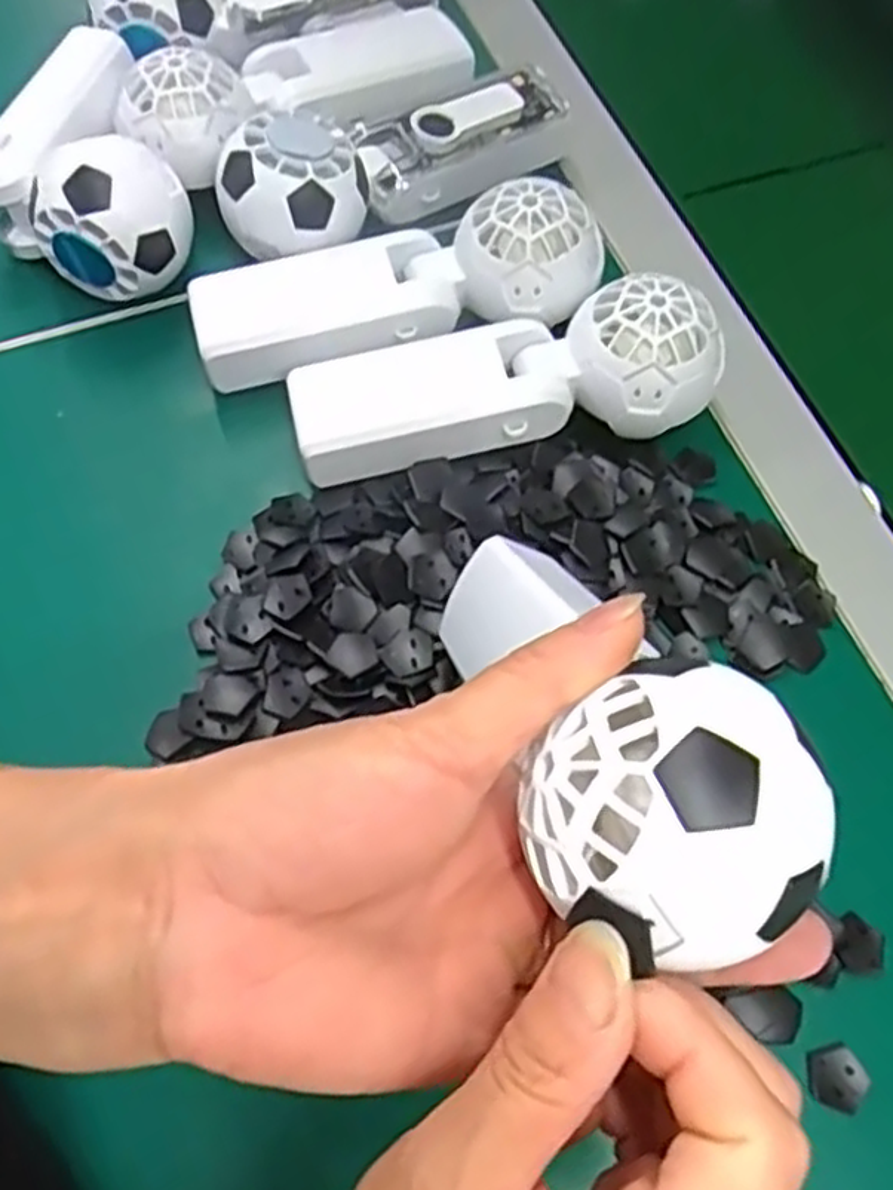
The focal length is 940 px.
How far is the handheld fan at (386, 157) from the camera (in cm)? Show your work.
Edges: (215, 193), (564, 123)
Physical size ≈ 15.9 cm
Size in pixels = √((564 − 215)² + (193 − 123)²) = 356 px
Depth = focal length × physical size ÷ size in pixels = 940 × 15.9 ÷ 356 = 42.0 cm
